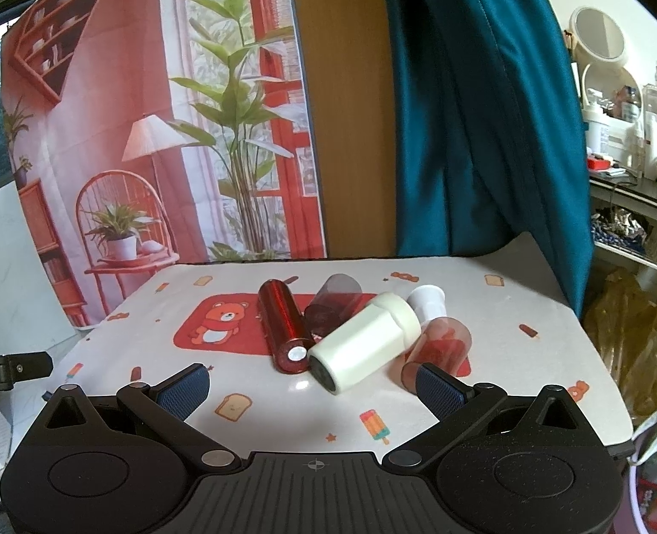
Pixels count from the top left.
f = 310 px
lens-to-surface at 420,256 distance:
69.6 centimeters
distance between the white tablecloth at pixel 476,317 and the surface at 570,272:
19.1 centimeters
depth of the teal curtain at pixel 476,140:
47.7 centimeters
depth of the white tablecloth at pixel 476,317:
46.9 centimeters
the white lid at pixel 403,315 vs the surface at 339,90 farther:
the surface at 339,90
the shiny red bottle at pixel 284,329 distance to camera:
41.7 centimeters
